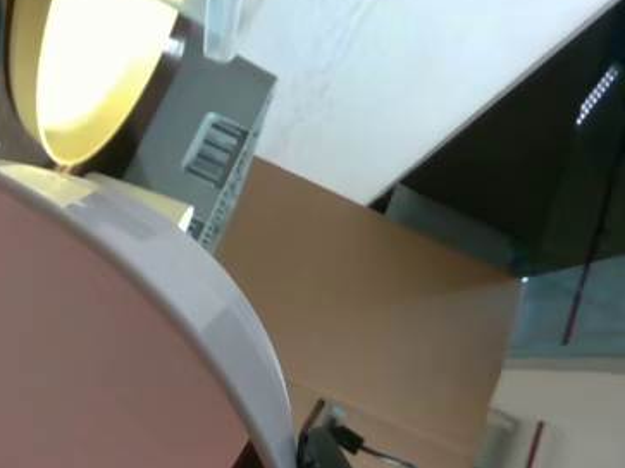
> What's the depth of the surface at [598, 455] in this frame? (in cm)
229.2
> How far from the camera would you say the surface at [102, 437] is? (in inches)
4.8
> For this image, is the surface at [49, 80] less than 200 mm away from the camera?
No.
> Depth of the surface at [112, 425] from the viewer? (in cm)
12.2
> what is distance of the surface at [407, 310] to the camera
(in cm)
122.3
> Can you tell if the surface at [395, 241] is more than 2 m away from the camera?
No.
